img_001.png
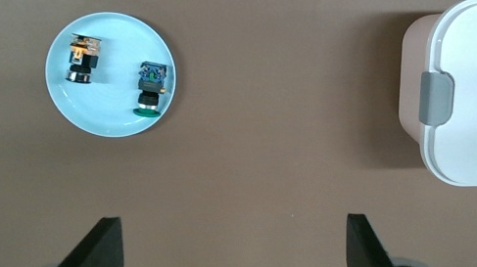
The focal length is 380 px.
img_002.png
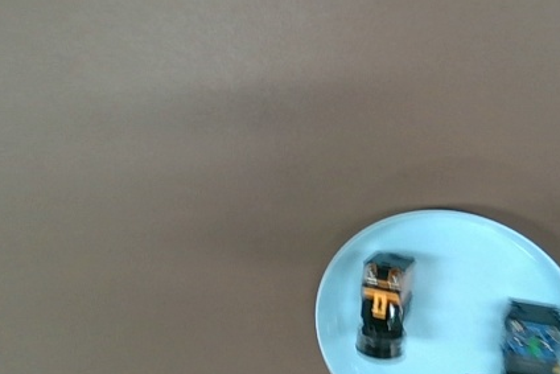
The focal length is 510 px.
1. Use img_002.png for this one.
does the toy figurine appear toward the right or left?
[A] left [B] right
B
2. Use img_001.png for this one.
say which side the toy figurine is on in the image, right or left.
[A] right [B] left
B
